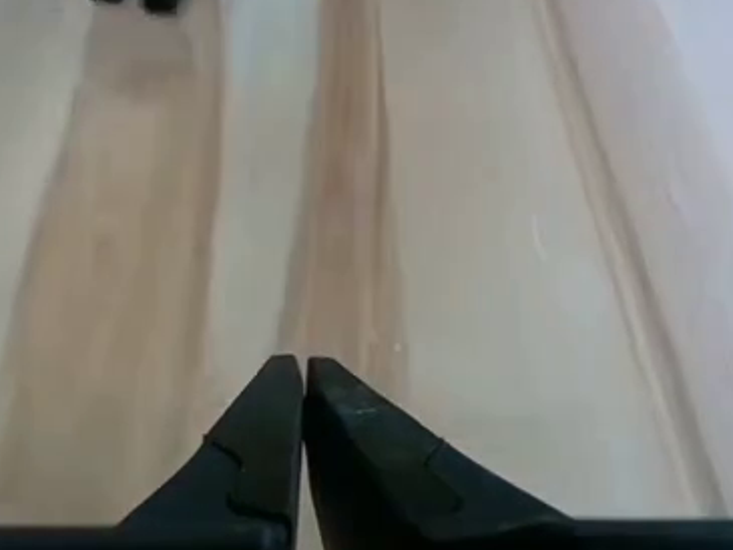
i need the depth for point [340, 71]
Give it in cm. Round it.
19 cm, roughly.

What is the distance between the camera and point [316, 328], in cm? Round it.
About 14 cm.

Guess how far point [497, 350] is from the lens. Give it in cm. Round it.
I'd estimate 15 cm.

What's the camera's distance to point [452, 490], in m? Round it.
I'd estimate 0.07 m.

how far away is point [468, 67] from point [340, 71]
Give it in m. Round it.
Close to 0.04 m.

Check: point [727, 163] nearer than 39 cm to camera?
yes

